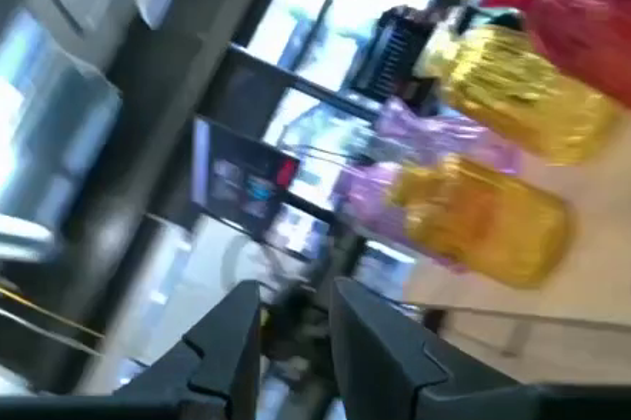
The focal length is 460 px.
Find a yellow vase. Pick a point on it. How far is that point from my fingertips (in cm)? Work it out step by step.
Where the fingertips would meet: at (297, 298), depth ~ 10.9 cm
Yellow vase: at (486, 220), depth ~ 26.2 cm
Forward = object depth - fingertip depth = 26.2 - 10.9 = 15.3 cm
Right of the fingertips ~ 12.2 cm
Down from the fingertips ~ -1.8 cm
Straight-line distance = sqrt(forward**2 + right**2 + down**2) = sqrt(15.3**2 + 12.2**2 + (-1.8)**2) = 19.7 cm
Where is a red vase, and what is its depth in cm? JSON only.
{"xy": [611, 10], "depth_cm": 19.9}
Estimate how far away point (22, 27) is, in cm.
267.6
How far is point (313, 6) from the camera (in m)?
3.38
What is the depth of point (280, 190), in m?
1.38
